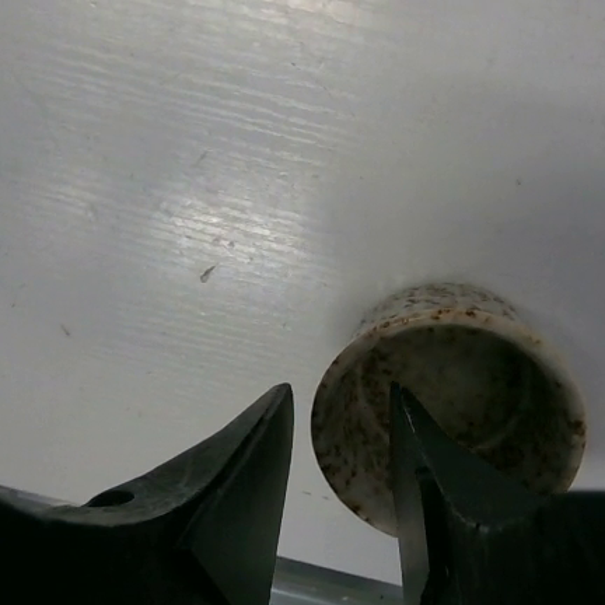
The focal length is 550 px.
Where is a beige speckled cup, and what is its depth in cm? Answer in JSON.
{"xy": [454, 343], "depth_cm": 17.3}
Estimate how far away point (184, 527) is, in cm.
6.6
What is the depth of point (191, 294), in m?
0.18
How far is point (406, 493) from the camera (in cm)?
10.3
